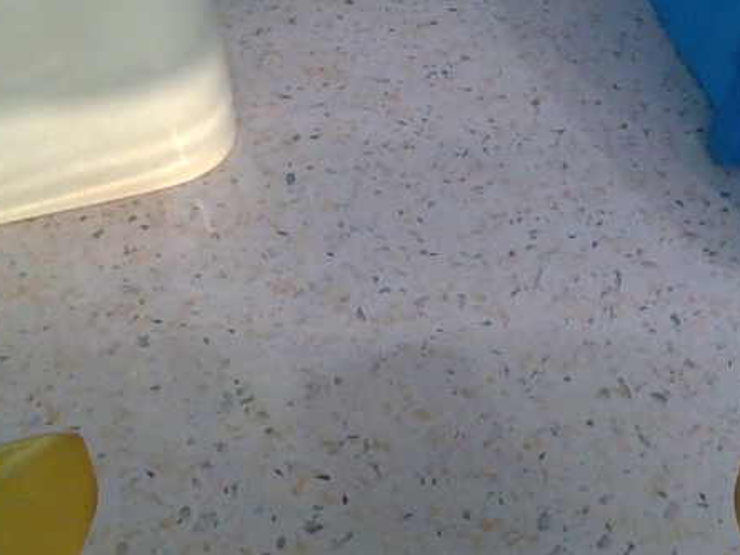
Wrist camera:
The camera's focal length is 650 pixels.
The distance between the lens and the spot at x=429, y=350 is 0.179 meters.
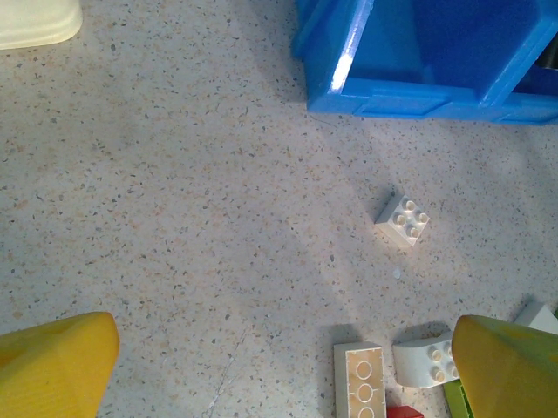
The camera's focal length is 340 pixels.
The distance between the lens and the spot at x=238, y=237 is 0.257 meters.
